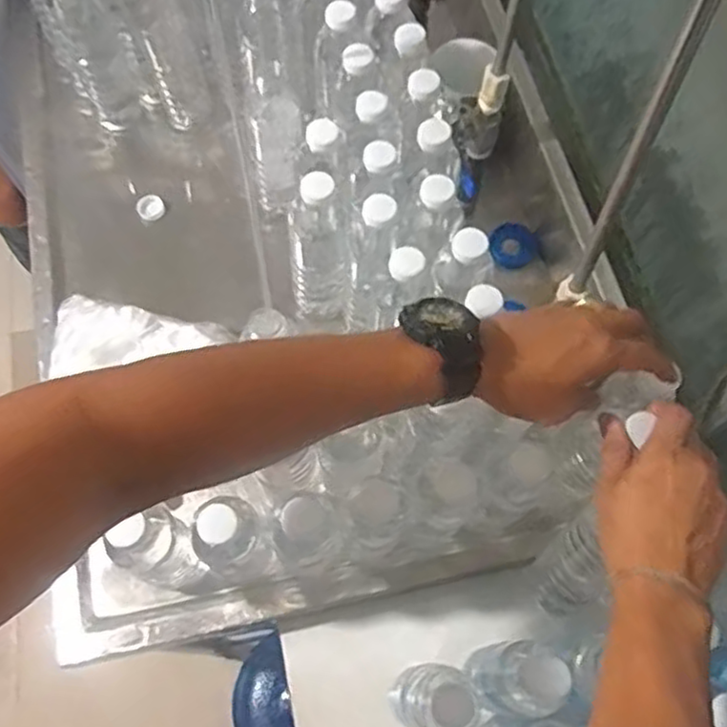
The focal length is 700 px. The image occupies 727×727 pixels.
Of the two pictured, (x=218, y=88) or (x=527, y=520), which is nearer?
(x=527, y=520)

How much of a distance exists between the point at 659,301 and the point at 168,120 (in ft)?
2.18

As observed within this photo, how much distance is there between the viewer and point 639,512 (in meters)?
0.47

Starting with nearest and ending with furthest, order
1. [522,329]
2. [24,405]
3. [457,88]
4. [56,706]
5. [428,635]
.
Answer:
1. [24,405]
2. [522,329]
3. [428,635]
4. [457,88]
5. [56,706]

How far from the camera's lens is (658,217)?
80.5 centimetres

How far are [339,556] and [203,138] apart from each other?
1.952 ft

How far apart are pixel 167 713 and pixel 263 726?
476 millimetres

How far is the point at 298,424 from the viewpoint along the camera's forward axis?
0.43 m

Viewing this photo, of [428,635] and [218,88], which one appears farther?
[218,88]

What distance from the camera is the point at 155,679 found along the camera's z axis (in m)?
1.49

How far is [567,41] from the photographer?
949 mm

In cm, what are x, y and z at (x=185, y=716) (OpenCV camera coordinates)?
(-38.4, 76.4, 146.8)

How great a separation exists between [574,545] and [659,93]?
0.35 meters

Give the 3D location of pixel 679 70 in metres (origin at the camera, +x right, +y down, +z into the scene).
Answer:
(0.177, -0.164, 0.411)

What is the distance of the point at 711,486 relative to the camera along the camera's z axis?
0.48 m

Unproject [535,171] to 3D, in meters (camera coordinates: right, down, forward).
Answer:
(0.212, -0.236, 0.891)

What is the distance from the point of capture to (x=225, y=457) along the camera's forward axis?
0.41m

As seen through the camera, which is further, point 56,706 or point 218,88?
point 56,706

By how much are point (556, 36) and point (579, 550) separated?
0.70 meters

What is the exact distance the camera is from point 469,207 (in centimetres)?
90.7

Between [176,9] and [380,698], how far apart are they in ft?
2.81

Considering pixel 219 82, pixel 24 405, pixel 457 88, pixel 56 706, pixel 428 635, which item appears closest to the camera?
pixel 24 405

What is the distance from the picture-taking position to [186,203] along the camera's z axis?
3.003ft
